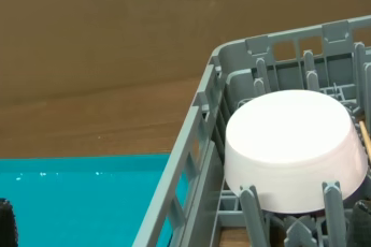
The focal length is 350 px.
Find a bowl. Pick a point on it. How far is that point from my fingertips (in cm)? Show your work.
Where the fingertips would meet: pixel (179, 218), depth ≈ 9.5 cm
Bowl: pixel (297, 151), depth ≈ 24.7 cm
Forward = object depth - fingertip depth = 24.7 - 9.5 = 15.2 cm
Right of the fingertips ≈ 8.3 cm
Down from the fingertips ≈ 0.8 cm
Total distance = √(forward² + right² + down²) = √(15.2² + 8.3² + 0.8²) = 17.3 cm
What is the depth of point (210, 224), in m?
0.301
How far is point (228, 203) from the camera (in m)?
0.332
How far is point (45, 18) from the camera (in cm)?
68.9
